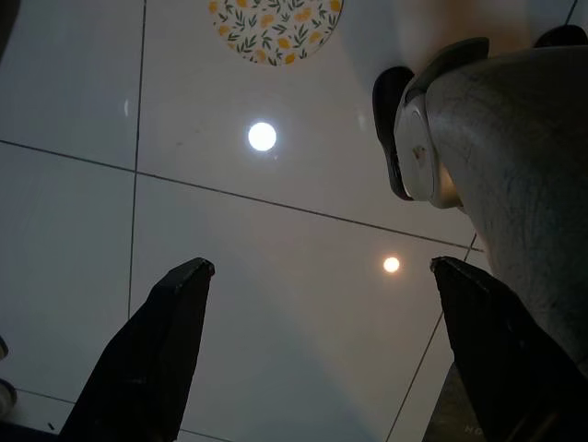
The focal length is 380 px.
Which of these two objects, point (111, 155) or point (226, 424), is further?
point (226, 424)

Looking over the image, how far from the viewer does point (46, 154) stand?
2.141 feet

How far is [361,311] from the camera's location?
709 millimetres

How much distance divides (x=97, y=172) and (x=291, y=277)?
15.35 inches

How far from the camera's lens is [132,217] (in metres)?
0.678

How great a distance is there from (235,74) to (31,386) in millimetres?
824

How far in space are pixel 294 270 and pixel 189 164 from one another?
262 mm

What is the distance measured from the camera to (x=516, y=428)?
7.1 cm

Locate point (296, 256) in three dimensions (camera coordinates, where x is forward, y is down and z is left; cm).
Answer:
(67.6, 6.4, -0.4)

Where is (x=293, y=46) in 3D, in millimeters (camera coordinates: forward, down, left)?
(558, -260, 0)

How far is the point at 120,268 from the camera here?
0.715 metres

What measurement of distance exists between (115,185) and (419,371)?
682 millimetres

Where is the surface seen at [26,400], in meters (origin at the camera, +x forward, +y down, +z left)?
(0.852, 0.405, 0.605)

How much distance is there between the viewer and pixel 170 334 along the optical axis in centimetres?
7.6

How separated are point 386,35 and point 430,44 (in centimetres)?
6.6

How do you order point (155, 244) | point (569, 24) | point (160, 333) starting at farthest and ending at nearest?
point (155, 244) > point (569, 24) > point (160, 333)

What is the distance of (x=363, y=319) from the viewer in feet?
2.349

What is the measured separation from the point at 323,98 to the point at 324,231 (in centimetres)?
22.1

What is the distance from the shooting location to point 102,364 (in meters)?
0.070

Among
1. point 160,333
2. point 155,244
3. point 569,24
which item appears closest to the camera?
point 160,333

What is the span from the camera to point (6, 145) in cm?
65.4

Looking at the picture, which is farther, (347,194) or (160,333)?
(347,194)

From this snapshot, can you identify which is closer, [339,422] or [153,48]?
[153,48]
